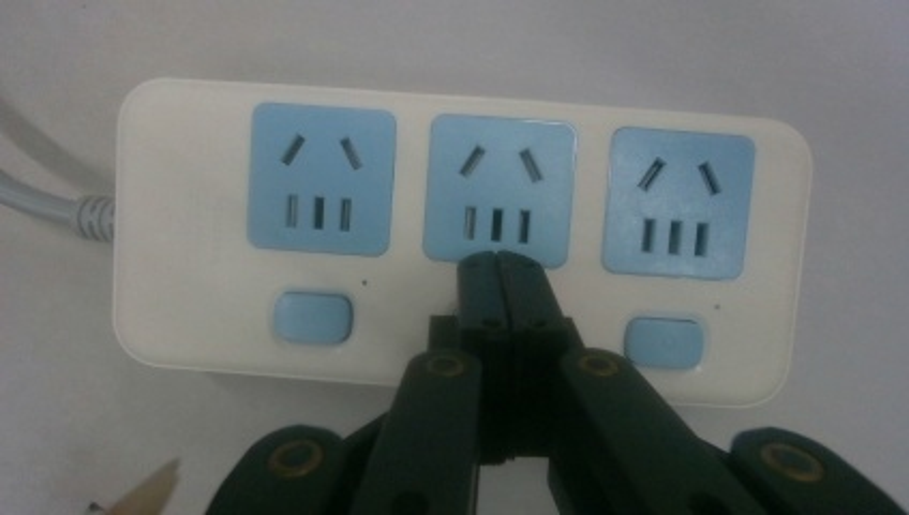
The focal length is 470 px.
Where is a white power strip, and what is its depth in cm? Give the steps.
Position in the image: (311, 198)
Edges: (117, 220), (797, 264)
Span in pixels = √((797 − 117)² + (264 − 220)²) = 681 px
Actual span ≈ 16.2 cm
Distance from the camera = focal length × actual span / span in pixels = 470 × 16.2 / 681 = 11.2 cm
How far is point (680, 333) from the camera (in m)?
0.109
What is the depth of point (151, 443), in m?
0.144
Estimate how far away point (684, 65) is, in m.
0.136
